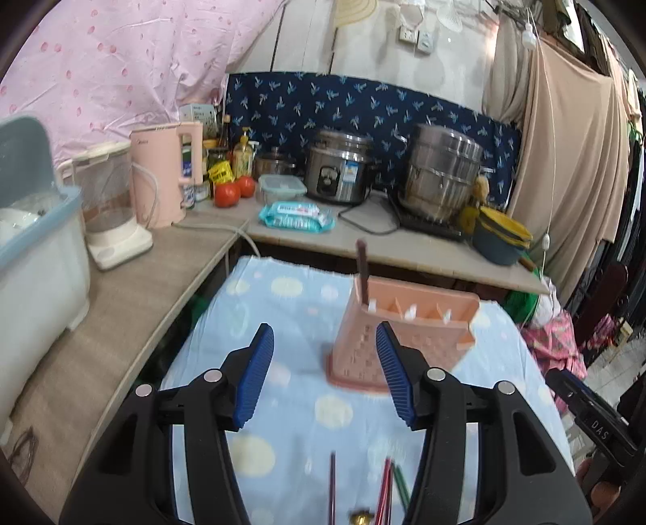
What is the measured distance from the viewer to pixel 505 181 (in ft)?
2.906

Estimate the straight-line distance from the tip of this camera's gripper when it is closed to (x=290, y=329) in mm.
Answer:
259

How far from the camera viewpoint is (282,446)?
0.219 meters

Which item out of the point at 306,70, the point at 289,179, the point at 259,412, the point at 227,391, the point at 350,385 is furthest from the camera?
the point at 306,70

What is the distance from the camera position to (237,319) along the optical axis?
0.369 m

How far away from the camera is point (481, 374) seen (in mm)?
344

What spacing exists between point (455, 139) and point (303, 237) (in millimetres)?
557

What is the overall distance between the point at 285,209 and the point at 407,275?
37.5cm

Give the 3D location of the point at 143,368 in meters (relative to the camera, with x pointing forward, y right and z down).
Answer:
(0.248, -0.244, 0.144)

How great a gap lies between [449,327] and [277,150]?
0.963m

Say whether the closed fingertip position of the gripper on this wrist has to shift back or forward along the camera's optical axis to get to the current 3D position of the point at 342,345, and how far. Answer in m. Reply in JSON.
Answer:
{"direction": "forward", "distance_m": 0.148}

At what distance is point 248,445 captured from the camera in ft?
0.693

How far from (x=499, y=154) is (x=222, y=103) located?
1320 millimetres

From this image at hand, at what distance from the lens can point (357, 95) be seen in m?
0.877

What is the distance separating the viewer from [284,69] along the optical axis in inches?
36.00

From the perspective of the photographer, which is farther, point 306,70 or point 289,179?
point 306,70

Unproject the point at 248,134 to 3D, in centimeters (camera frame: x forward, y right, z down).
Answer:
(103.4, -35.6, -60.6)

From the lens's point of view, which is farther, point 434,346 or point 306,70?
point 306,70

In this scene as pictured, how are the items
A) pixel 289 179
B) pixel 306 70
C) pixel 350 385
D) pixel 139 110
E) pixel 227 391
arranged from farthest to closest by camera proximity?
pixel 306 70, pixel 289 179, pixel 139 110, pixel 350 385, pixel 227 391

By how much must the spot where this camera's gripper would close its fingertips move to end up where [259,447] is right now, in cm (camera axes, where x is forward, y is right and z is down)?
(8.2, -7.1, 17.1)

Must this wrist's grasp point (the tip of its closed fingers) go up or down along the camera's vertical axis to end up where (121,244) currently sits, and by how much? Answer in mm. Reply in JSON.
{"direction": "up", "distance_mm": 69}

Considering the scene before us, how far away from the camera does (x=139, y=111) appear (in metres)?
0.461

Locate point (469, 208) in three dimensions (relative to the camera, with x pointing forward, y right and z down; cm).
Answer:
(86.3, 59.0, -21.7)

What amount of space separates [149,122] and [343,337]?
80.2 centimetres

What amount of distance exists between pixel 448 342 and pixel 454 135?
0.661 meters

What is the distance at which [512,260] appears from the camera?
0.688 metres
